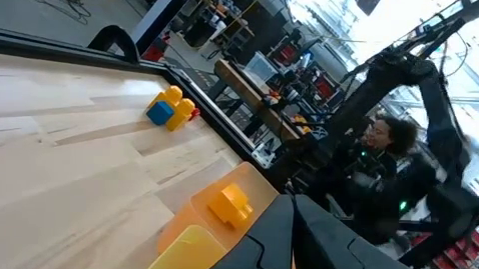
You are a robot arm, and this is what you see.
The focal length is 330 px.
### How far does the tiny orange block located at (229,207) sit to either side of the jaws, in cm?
Left by 6.2 centimetres

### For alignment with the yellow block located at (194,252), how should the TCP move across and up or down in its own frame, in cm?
Left by 7.5 centimetres, down by 13.1 centimetres

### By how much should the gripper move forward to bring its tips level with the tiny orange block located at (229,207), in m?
0.326 metres

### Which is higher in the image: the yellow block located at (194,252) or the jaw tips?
The jaw tips

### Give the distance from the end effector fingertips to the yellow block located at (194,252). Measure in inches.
8.5 inches

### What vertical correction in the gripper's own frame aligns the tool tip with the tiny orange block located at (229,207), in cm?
Down by 18.0 centimetres

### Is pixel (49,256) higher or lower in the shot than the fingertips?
Lower

